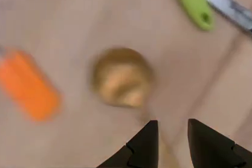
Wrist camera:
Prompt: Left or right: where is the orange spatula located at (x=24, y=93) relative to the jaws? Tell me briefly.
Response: The answer is left.

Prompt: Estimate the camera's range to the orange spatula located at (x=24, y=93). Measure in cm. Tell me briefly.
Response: I'd say 16.1 cm.

